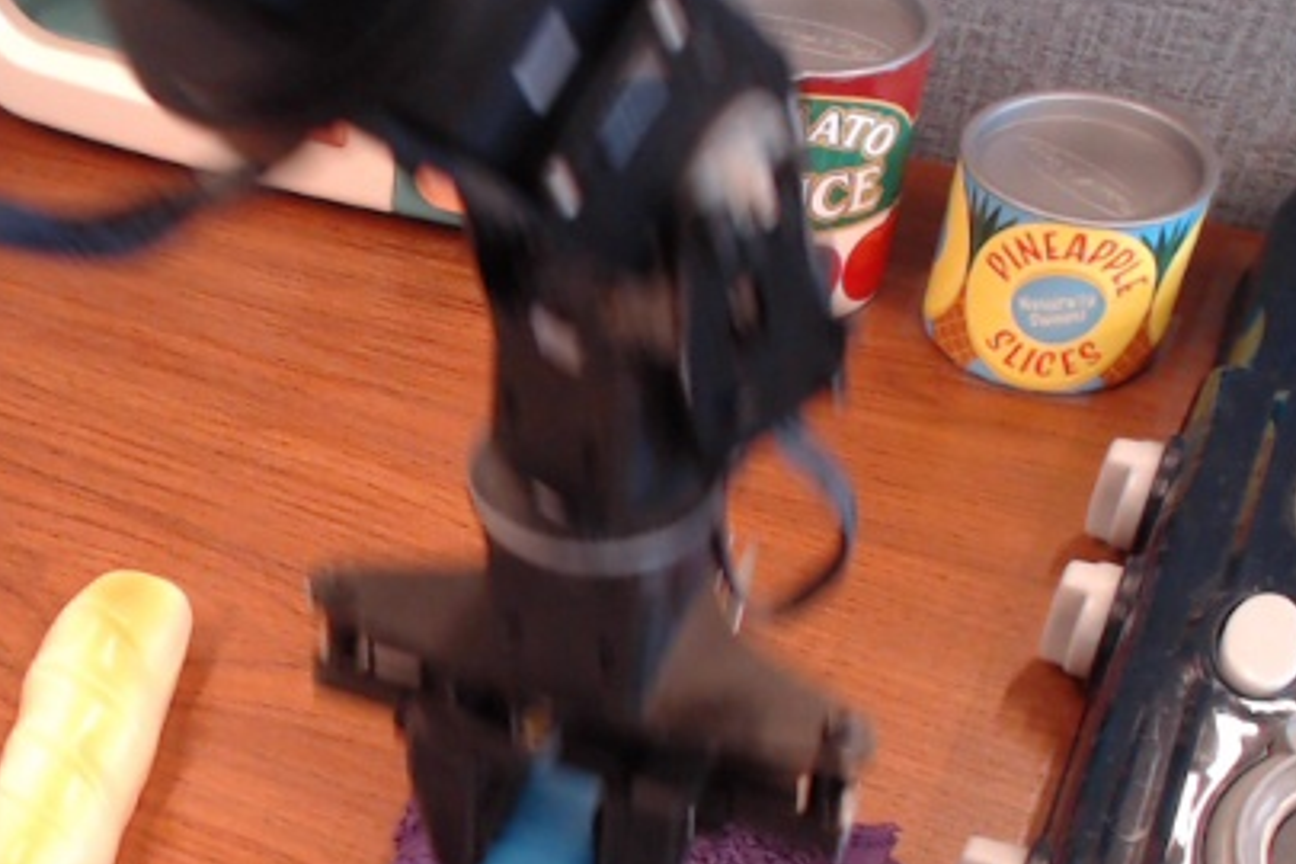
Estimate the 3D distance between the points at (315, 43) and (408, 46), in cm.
0.9
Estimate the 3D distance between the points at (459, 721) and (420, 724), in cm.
0.7
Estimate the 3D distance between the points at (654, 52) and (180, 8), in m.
0.061
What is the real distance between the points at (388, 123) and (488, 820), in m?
0.191
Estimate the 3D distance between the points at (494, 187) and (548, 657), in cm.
12.2
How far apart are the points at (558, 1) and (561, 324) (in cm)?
6.9
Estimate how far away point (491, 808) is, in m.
0.372
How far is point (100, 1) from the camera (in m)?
0.188
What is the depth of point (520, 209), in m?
0.217
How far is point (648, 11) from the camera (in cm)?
21.2
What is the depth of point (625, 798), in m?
0.339
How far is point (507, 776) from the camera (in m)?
0.377
